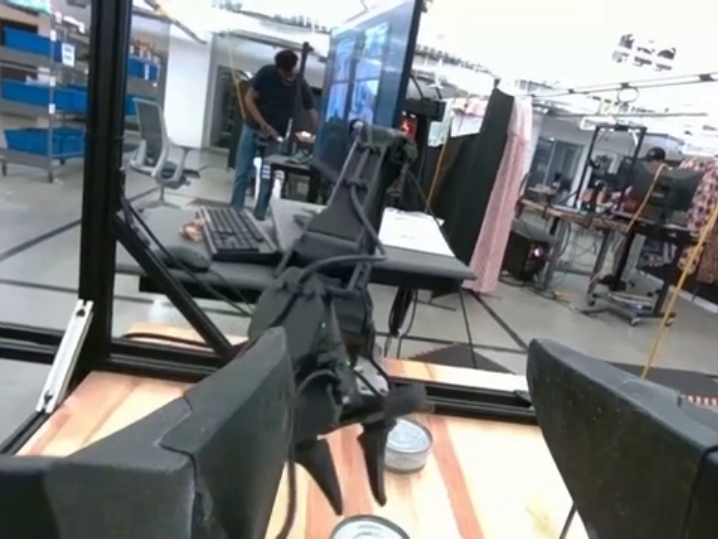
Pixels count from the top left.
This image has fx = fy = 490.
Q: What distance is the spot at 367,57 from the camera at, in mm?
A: 1135 mm
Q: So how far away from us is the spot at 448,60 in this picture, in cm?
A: 508.4 cm
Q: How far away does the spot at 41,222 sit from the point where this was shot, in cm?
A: 401.2 cm
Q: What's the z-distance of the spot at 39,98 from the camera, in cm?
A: 480.2 cm
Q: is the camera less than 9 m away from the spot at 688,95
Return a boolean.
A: true
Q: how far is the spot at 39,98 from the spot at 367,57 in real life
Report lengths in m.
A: 4.968 m
